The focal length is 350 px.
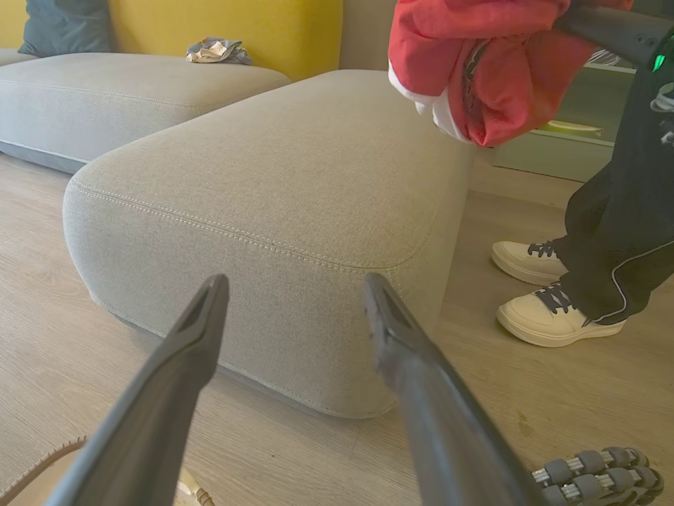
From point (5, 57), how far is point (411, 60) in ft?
6.047

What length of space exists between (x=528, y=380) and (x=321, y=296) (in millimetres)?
535

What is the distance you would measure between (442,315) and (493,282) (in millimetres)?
207

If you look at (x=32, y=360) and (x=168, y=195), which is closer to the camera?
(x=168, y=195)

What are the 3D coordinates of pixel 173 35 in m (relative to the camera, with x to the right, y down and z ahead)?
(-0.644, -0.858, 1.269)

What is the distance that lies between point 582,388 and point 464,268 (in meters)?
0.372

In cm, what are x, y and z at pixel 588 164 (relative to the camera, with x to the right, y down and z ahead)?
(100.8, -35.8, 144.2)

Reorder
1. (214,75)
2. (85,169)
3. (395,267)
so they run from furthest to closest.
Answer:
(214,75), (85,169), (395,267)

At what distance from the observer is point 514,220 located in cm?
119.6

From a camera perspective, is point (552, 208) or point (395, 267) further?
point (552, 208)

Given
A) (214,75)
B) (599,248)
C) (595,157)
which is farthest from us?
(595,157)

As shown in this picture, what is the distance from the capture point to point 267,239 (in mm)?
382

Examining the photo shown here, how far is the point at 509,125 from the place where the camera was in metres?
0.243

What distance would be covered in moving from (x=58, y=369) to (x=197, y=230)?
17.96 inches

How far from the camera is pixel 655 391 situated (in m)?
0.693

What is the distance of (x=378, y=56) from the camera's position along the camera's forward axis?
1.384 meters

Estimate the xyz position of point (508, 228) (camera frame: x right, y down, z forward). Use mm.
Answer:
(547, -81, 1155)

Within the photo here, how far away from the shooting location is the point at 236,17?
118.1 cm

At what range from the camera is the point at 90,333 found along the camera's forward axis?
657mm

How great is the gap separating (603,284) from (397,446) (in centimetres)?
49.5

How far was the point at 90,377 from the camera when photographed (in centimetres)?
58.4

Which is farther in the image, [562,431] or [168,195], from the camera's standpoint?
[562,431]

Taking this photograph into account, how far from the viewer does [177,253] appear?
0.421 metres
